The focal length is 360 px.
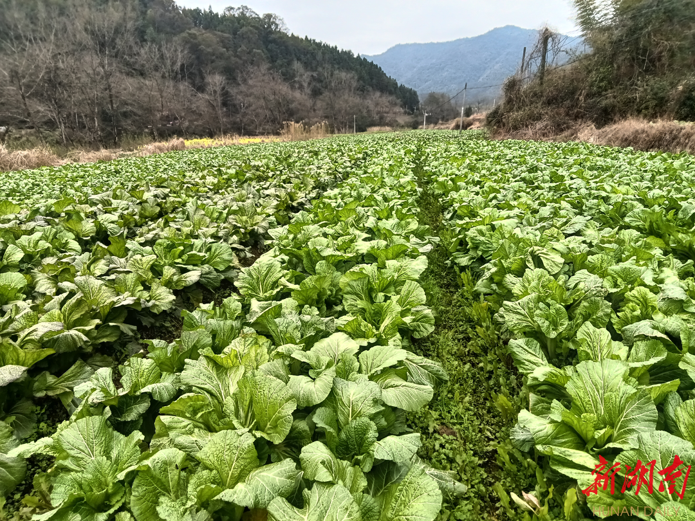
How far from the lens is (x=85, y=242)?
4762 mm

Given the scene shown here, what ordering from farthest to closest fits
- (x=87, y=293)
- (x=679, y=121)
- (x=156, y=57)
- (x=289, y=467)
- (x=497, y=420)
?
1. (x=156, y=57)
2. (x=679, y=121)
3. (x=87, y=293)
4. (x=497, y=420)
5. (x=289, y=467)

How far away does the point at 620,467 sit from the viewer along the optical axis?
53.7 inches

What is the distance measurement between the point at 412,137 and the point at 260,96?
32.3 meters

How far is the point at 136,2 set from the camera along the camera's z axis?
181 feet

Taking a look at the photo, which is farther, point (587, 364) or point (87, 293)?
point (87, 293)

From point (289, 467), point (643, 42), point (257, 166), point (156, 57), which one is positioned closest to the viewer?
point (289, 467)

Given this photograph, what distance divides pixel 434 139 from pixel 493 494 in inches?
944

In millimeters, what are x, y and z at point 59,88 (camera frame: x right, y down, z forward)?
(-21821, -13044, 27141)

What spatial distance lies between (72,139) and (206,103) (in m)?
22.0

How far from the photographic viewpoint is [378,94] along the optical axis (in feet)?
249

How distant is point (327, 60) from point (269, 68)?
20.5 metres

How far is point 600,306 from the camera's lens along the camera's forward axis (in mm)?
2266

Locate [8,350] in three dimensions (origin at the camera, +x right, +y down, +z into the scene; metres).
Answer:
(-2.13, 0.57, 2.25)

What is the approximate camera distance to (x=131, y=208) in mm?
5719

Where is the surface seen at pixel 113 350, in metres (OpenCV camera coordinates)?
(-2.06, 0.80, 3.16)

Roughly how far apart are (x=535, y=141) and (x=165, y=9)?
2729 inches

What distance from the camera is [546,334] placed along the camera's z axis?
2254mm

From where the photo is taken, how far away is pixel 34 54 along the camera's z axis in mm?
26875

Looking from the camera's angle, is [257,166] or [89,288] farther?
[257,166]

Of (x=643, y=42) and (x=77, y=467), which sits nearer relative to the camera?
(x=77, y=467)

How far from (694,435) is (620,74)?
27.9 m

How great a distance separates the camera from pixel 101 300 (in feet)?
9.76
